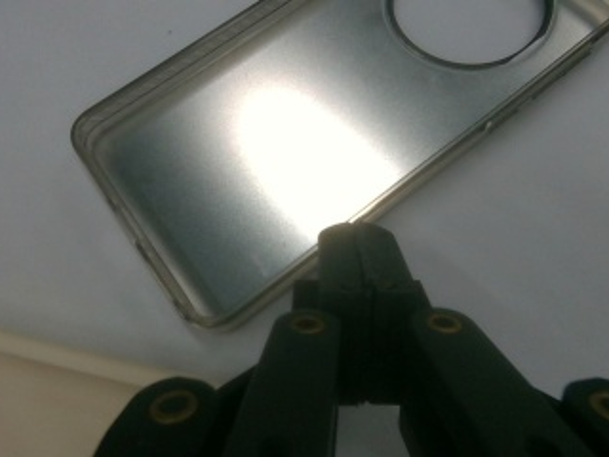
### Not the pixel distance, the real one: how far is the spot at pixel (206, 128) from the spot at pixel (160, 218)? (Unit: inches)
1.3

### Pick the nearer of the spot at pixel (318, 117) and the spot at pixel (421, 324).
spot at pixel (421, 324)

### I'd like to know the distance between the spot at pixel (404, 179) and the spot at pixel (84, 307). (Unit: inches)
3.9

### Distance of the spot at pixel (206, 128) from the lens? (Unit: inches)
5.2

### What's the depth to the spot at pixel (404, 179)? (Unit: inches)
4.8

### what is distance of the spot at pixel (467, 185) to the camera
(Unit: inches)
4.7

